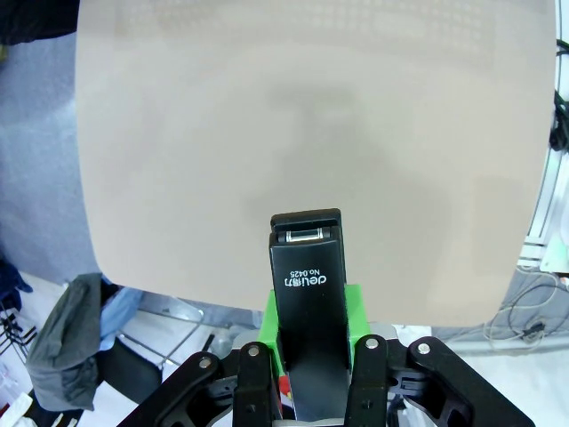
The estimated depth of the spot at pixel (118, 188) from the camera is 387 millimetres.
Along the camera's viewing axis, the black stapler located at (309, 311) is 121 millimetres out.
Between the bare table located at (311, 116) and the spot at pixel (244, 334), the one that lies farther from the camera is the spot at pixel (244, 334).
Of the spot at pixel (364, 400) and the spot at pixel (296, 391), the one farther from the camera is the spot at pixel (296, 391).
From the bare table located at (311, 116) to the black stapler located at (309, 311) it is 245 millimetres.
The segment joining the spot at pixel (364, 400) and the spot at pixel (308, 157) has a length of 286 millimetres.
